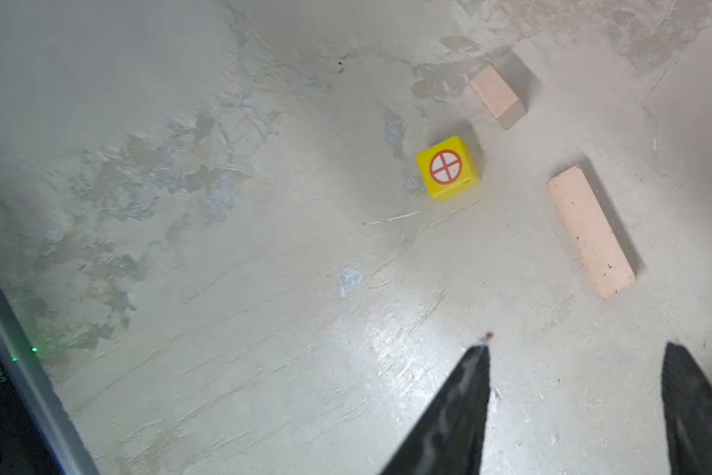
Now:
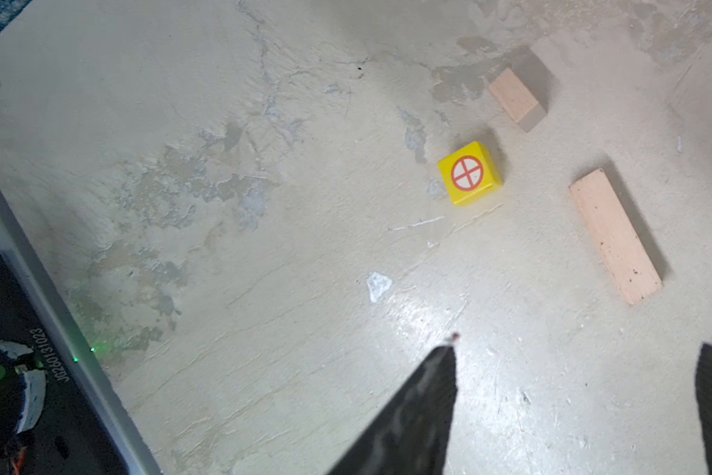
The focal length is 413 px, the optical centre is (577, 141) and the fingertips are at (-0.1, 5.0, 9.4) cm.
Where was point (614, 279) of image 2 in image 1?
[588, 273]
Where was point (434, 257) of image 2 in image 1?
[409, 252]
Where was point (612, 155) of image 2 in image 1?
[589, 153]
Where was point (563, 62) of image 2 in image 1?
[543, 63]
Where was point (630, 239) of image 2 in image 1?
[605, 235]
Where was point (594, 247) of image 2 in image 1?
[569, 242]
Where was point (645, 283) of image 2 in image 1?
[619, 277]
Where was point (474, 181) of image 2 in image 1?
[452, 175]
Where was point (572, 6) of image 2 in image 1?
[554, 10]
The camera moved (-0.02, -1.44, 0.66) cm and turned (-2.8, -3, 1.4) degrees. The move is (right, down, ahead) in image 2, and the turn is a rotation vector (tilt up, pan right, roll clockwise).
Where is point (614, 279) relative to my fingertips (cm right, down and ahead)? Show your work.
Match in image 1: (588, 273)
Lens distortion: small
Corrected for the turn = (588, 273) rotated by (2.8, 3, -1.4) degrees = (612, 251)
Parallax in y = 251 - 279 = -28 px
Pixels from centre = 251 - 141 = 110 px
Depth = (focal length * move down - pixels from centre * move ahead) / parallax = (413 * (-1.44) - 110 * 0.66) / (-28) = (-594.72 - 72.6) / (-28) = -667.32 / (-28) = 23.8 cm
Right of the camera: about 2.1 cm
Down from the camera: about 7.5 cm
From the fingertips = (right, down, depth) - fingertips = (2.1, 7.5, 23.8) - (-0.1, 5.0, 9.4) = (2.2, 2.5, 14.4) cm
Between the fingers? no
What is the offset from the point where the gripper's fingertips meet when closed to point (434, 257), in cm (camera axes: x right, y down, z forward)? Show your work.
Match in image 1: (409, 252)
Lens distortion: small
Corrected for the turn = (409, 252) rotated by (2.8, 3, -1.4) degrees = (438, 232)
Parallax in y = 232 - 257 = -25 px
Pixels from centre = 232 - 141 = 91 px
Depth = (focal length * move down - pixels from centre * move ahead) / parallax = (413 * (-1.44) - 91 * 0.66) / (-25) = (-594.72 - 60.06) / (-25) = -654.78 / (-25) = 26.2 cm
Right of the camera: about -9.1 cm
Down from the camera: about 6.9 cm
From the fingertips = (right, down, depth) - fingertips = (-9.1, 6.9, 26.2) - (-0.1, 5.0, 9.4) = (-9.0, 1.9, 16.8) cm
Between the fingers? no
